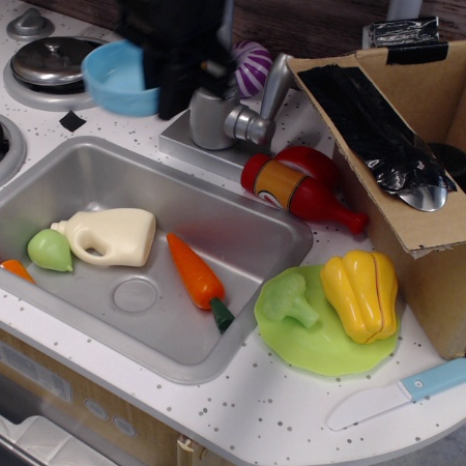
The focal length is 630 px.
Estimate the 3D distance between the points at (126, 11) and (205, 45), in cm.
6.9
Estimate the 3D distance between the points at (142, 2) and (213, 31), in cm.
5.5
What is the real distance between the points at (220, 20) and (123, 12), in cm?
6.8
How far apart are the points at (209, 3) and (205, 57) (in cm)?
3.6
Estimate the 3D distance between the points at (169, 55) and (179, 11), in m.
0.042
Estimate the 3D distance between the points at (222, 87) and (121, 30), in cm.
9.1
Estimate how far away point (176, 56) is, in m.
0.426
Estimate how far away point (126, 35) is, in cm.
44.3
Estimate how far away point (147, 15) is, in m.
0.420
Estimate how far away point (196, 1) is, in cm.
39.0
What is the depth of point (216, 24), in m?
0.424
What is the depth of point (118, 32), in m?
0.447
